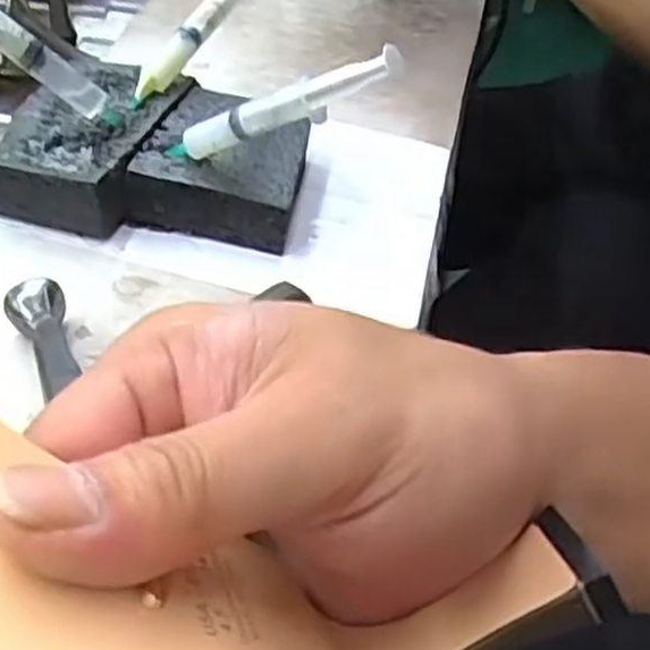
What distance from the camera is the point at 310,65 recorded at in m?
0.62

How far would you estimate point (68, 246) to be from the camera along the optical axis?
1.489 ft

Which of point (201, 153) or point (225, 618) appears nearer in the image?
point (225, 618)

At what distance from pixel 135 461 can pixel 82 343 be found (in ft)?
0.89

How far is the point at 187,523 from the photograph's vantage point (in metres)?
0.14

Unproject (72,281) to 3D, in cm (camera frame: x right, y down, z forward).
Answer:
(-12.8, -2.2, 43.5)

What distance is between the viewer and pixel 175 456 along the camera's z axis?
14.9 cm

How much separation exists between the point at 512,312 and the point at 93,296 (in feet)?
1.73

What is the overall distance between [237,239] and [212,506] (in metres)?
0.32

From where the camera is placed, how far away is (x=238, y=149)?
0.47 meters

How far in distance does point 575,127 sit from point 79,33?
0.48m

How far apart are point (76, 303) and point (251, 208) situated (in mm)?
100

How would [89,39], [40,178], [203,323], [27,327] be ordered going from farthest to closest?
[89,39], [40,178], [27,327], [203,323]

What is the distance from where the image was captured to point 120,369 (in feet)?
0.58

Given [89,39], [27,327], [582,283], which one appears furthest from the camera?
[582,283]

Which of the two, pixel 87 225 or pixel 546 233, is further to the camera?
pixel 546 233

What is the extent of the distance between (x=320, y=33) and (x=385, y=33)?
50 mm

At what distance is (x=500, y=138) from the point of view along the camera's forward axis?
3.038ft

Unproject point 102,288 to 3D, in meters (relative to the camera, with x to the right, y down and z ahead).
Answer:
(-0.112, -0.018, 0.432)

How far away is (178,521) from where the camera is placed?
0.473 ft

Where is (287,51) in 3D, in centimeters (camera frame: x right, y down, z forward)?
(-2.8, -19.0, 62.3)

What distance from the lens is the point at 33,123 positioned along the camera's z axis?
48.2 centimetres

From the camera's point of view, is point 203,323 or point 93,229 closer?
point 203,323
